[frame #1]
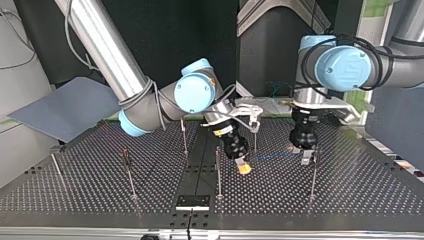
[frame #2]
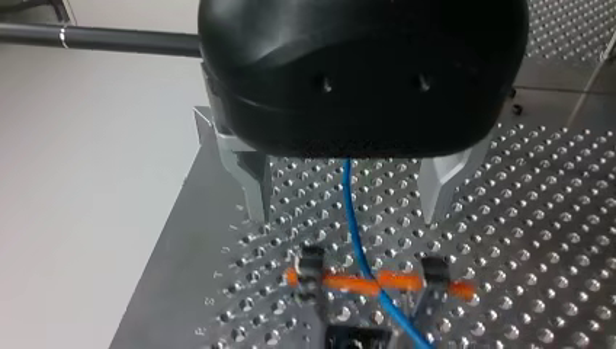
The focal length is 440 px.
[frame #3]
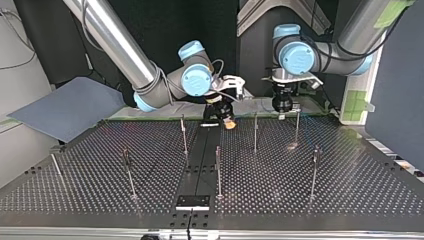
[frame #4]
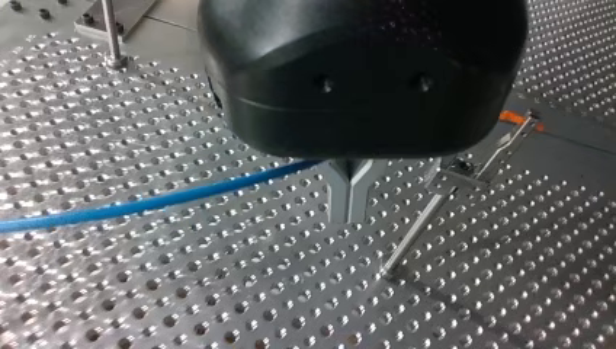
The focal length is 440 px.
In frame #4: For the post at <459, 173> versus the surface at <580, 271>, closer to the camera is the post at <459, 173>.
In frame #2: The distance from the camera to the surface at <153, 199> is 129.0 cm.
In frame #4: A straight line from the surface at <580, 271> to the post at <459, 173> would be 22.3 cm long.
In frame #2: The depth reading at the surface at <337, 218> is 32.8 cm.
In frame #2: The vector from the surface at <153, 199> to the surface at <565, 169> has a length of 114.3 cm.
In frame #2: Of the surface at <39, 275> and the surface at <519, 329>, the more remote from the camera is the surface at <39, 275>.
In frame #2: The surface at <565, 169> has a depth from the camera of 37.0 cm.
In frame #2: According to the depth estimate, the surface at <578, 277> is 29.5 cm from the camera.
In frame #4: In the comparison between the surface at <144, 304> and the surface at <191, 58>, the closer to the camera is the surface at <144, 304>.
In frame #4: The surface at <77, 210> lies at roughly 32.0 cm from the camera.
